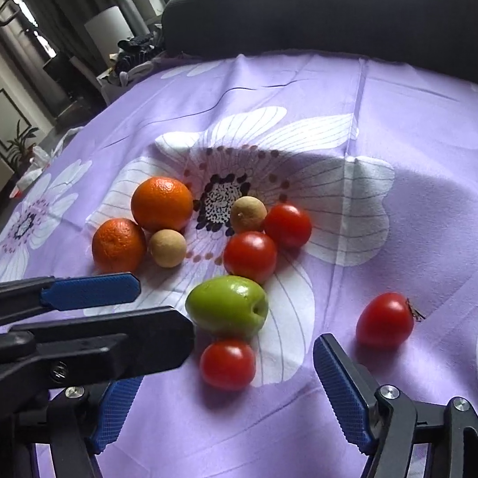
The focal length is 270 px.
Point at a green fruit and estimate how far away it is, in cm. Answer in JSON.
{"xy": [228, 305], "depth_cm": 13.0}
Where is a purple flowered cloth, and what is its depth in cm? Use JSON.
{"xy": [418, 173], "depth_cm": 13.5}
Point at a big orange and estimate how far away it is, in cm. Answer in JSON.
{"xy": [162, 204], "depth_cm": 18.1}
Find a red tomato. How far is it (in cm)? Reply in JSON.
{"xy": [228, 359], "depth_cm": 12.4}
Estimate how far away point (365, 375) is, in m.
0.082
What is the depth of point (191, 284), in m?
0.180
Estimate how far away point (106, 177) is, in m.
0.279
